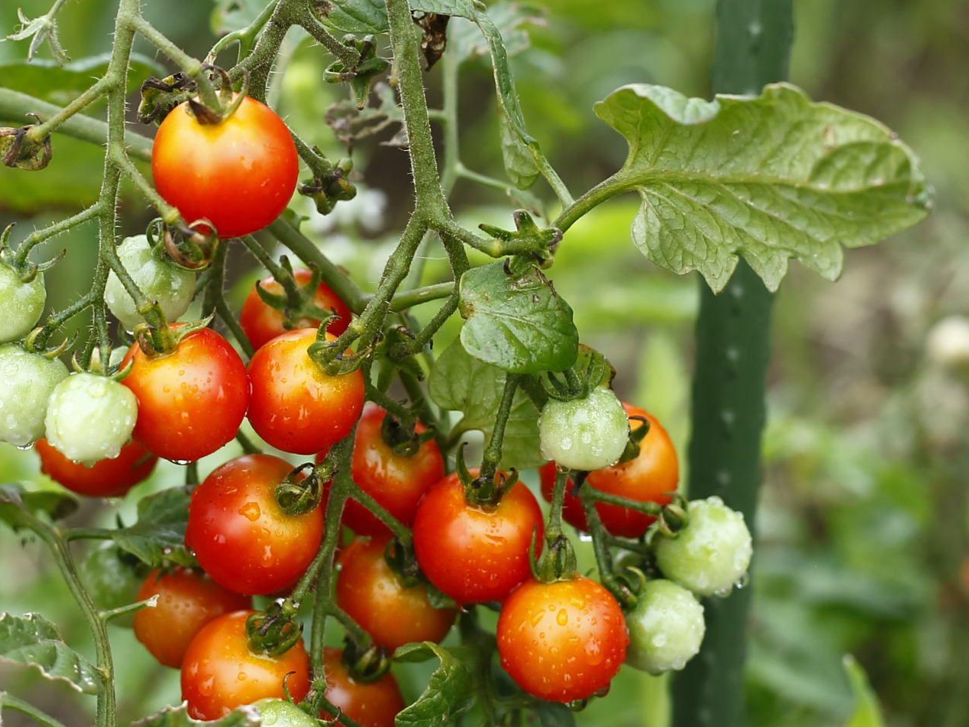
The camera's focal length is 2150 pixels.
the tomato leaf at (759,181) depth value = 381 millimetres
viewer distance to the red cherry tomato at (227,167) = 368 millimetres
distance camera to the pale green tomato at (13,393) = 375 millimetres
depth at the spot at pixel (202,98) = 370 millimetres
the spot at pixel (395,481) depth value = 415 millimetres
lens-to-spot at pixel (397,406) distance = 408 millimetres
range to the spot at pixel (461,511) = 392 millimetres
